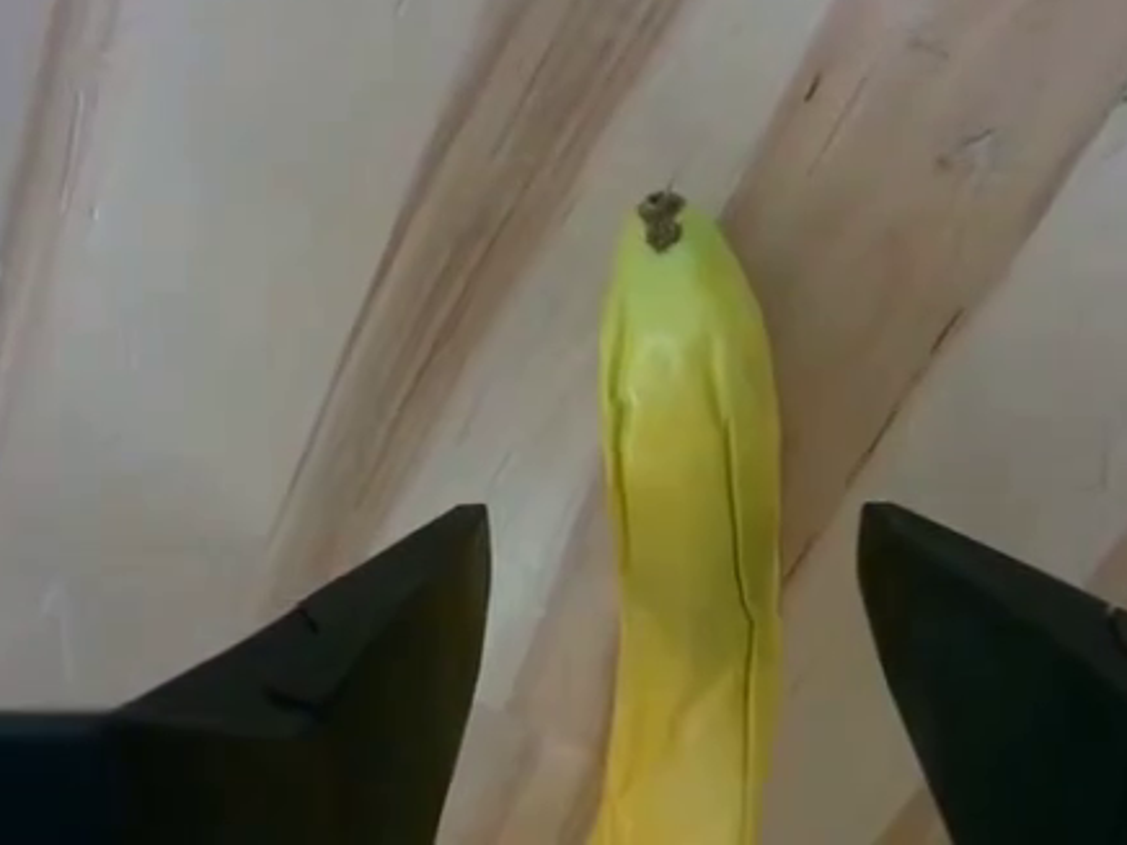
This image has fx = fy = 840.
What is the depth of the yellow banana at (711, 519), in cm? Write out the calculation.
Actual span ≈ 2.3 cm
Opposite edges: (611, 517), (779, 521)
Span in pixels = sqrt((779 - 611)^2 + (521 - 517)^2) = 168 px
Depth = focal length * actual span / span in pixels = 840 * 2.3 / 168 = 11.5 cm
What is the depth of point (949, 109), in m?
0.120
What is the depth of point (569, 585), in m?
0.149
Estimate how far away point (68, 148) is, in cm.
12.6
